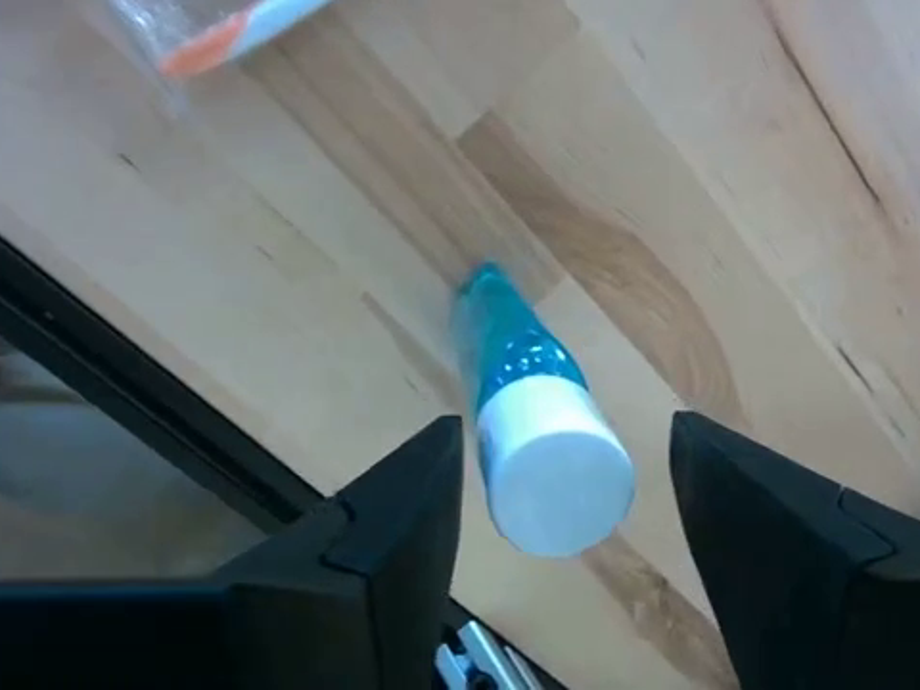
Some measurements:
Up or down, in the image from the gripper's camera, to point the fingers at the toothbrush near x=181, y=64? -> Shift up, then it points at the toothbrush near x=181, y=64.
What's the horizontal offset of the toothbrush near x=181, y=64 from the tool tip in this view? A rough figure will do. -> About 9 centimetres left, I think.
What's the along-axis gap between the gripper tips and the toothbrush near x=181, y=64? A rough figure will do. -> About 6 centimetres, forward only.
